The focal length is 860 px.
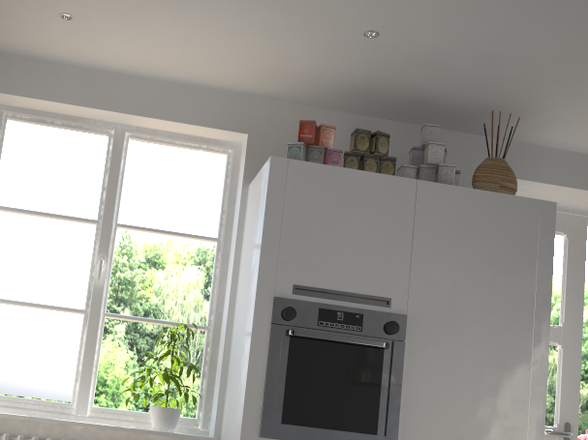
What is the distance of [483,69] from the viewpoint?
13.1ft

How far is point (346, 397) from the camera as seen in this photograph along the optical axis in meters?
3.71

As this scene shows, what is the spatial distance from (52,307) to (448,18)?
225 cm

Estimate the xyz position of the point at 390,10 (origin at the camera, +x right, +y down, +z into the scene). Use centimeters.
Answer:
(38, -83, 354)

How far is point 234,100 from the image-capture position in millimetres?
4448

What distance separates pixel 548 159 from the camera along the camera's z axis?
4.81 m

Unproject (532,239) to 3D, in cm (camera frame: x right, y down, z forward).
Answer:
(110, 10, 410)

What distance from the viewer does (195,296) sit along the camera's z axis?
13.3 meters

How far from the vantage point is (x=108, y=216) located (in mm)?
4304

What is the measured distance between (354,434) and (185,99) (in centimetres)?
188

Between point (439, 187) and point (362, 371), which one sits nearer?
point (362, 371)

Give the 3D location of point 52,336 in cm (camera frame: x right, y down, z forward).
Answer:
(-119, 57, 413)

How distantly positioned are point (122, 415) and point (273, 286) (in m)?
1.07

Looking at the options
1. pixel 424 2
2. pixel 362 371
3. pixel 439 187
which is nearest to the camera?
pixel 424 2

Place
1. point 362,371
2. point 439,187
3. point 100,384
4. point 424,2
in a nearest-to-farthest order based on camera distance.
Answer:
point 424,2
point 362,371
point 439,187
point 100,384

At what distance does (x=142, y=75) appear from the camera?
4.34 metres

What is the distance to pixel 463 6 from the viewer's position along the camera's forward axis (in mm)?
3474

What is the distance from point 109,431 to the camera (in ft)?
12.8

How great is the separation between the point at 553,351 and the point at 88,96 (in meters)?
11.3

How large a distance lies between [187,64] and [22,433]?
1.92 metres

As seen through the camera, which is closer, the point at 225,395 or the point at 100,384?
the point at 225,395

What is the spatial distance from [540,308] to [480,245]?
40 cm
